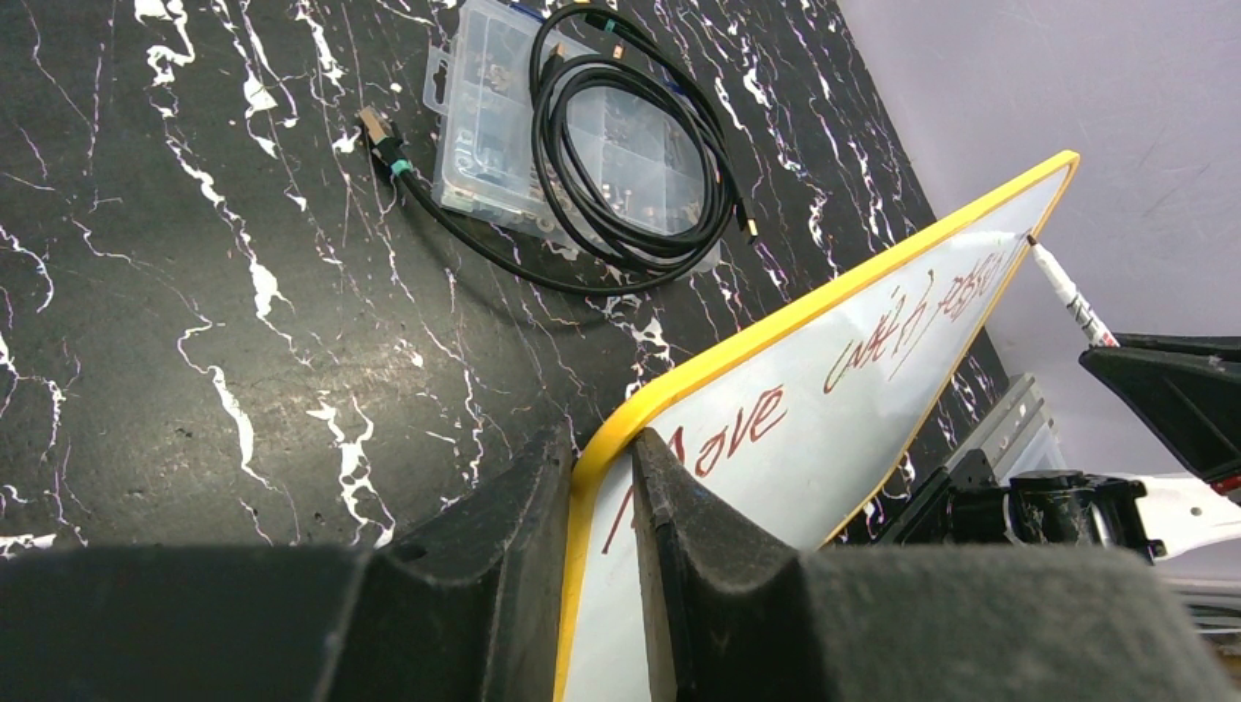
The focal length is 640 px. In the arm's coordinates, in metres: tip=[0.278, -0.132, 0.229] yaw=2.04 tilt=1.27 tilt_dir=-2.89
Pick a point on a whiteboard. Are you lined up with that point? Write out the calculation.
Whiteboard: at (795, 413)
Spot straight below the gripper: (599, 432)
Error right in the image ≈ 0.095 m
Error up in the image ≈ 0.021 m
Image right, in the arm's axes = (cos(yaw), sin(yaw)) = (cos(2.04), sin(2.04)) = (-0.452, 0.892)
Image up, in the arm's axes = (-sin(yaw), cos(yaw)) = (-0.892, -0.452)
Move = error right × image right + error up × image up = 0.095 × (-0.452, 0.892) + 0.021 × (-0.892, -0.452) = (-0.062, 0.075) m
Target = tip + move = (0.278, -0.132) + (-0.062, 0.075) = (0.216, -0.057) m
Length of the move = √((-0.062)² + 0.075²) = 0.097 m
Lined up (within 0.02 m)? 0.097 ≥ 0.02, so no
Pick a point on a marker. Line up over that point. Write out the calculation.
Marker: at (1092, 325)
Spot straight below the gripper: (599, 432)
Error right in the image ≈ 0.321 m
Error up in the image ≈ 0.098 m
Image right, in the arm's axes = (cos(yaw), sin(yaw)) = (cos(2.04), sin(2.04)) = (-0.452, 0.892)
Image up, in the arm's axes = (-sin(yaw), cos(yaw)) = (-0.892, -0.452)
Move = error right × image right + error up × image up = 0.321 × (-0.452, 0.892) + 0.098 × (-0.892, -0.452) = (-0.233, 0.242) m
Target = tip + move = (0.278, -0.132) + (-0.233, 0.242) = (0.045, 0.110) m
Length of the move = √((-0.233)² + 0.242²) = 0.336 m
Lined up before the move (within 0.02 m)? 0.336 ≥ 0.02, so no
